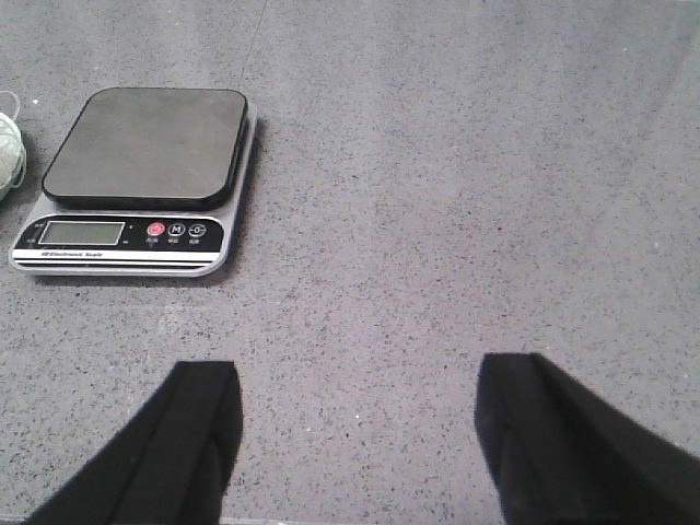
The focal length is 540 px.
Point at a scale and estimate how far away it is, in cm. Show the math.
Location: (144, 179)
Edges: (42, 180), (242, 184)
Size in pixels = sqrt((242 - 42)^2 + (184 - 180)^2) = 200 px
Actual size: about 14.3 cm
Distance from the camera = focal length * actual size / size in pixels = 540 * 14.3 / 200 = 38.6 cm
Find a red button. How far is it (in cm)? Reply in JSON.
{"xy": [156, 229], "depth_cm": 38.3}
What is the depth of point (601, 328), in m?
0.35
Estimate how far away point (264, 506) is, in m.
0.28
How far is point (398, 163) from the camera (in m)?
0.47
